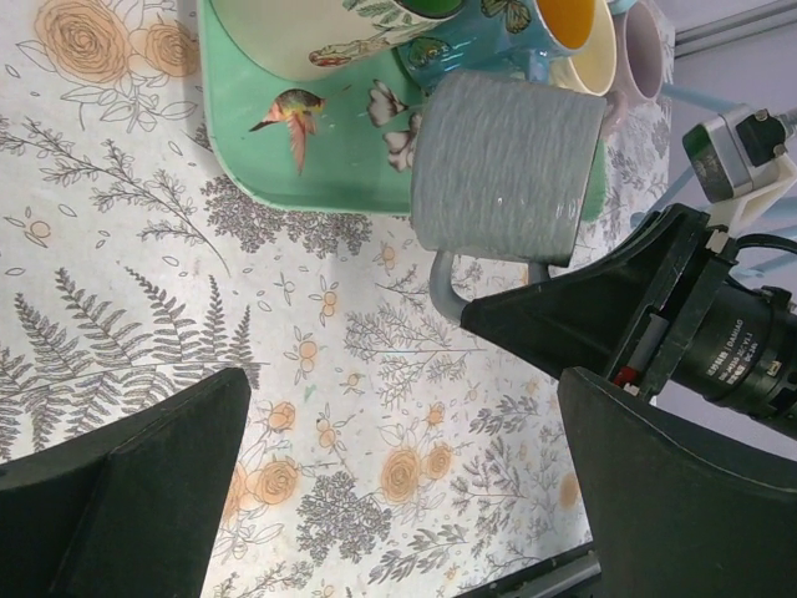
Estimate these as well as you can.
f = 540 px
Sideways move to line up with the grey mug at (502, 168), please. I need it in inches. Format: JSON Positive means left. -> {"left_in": -1.7}
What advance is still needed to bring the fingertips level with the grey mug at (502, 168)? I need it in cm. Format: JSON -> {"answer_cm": 12.8}
